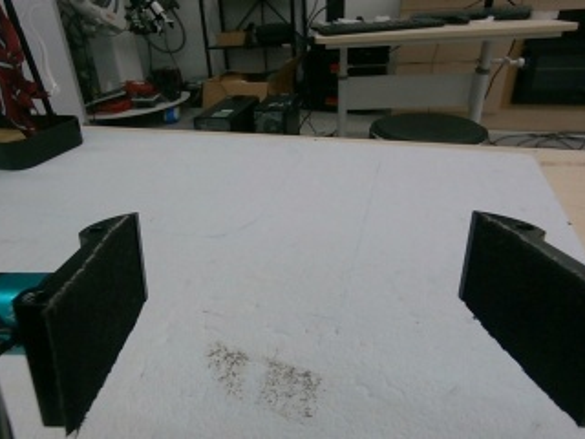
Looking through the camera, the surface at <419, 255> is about 23.4 cm away.
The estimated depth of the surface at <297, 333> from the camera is 18.3 cm.
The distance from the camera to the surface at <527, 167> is 33.9 cm.
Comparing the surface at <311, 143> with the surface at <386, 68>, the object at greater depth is the surface at <386, 68>.
